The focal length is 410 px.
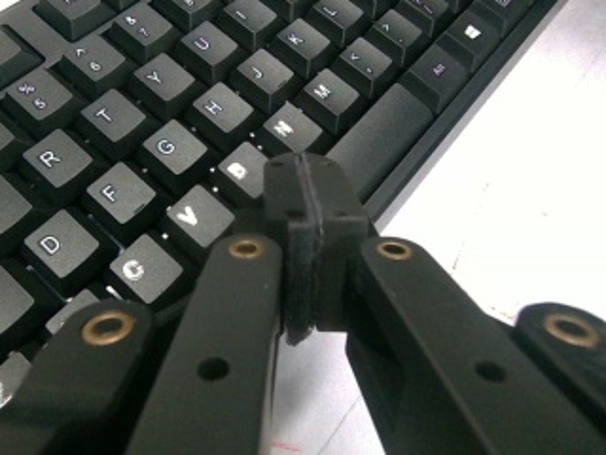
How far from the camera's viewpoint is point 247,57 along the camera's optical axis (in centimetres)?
13.0

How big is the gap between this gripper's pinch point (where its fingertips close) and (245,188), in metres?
0.013

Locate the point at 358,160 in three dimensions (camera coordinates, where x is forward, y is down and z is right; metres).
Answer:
(0.122, -0.020, 0.016)

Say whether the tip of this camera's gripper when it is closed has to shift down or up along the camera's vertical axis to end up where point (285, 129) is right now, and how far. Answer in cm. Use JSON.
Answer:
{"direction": "up", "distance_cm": 2.4}

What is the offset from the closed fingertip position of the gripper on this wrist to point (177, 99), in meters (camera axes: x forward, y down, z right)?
(0.008, -0.032, -0.032)

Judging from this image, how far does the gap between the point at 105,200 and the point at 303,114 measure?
0.205 feet

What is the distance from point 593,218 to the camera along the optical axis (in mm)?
152

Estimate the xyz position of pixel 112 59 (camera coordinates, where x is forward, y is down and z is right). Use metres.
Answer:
(0.115, -0.049, -0.055)

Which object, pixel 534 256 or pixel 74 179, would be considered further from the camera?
pixel 534 256

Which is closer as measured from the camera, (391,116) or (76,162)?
(76,162)

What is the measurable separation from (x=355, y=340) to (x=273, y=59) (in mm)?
88

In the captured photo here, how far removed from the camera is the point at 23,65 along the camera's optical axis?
0.112 meters

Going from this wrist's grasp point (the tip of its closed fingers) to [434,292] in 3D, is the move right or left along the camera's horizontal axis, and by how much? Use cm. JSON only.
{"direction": "right", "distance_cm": 2.5}

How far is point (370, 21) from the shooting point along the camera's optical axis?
0.477 ft

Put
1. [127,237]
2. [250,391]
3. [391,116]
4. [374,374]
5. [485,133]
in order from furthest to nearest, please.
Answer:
[485,133] > [391,116] > [127,237] > [374,374] > [250,391]

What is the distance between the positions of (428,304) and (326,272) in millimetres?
24

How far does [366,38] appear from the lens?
141 millimetres

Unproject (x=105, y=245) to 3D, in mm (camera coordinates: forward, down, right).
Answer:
(98, 4, -49)

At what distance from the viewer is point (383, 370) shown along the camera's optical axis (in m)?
0.071

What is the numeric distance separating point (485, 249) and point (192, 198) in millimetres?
96

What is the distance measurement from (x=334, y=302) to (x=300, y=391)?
0.134 feet

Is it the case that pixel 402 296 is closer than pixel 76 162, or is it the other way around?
pixel 402 296

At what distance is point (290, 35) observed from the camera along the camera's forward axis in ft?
0.431

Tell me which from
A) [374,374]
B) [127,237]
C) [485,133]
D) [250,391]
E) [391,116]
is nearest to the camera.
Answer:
[250,391]

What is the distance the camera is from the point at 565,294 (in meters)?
0.139

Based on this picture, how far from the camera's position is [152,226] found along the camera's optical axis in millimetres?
106

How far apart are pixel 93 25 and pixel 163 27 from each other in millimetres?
23
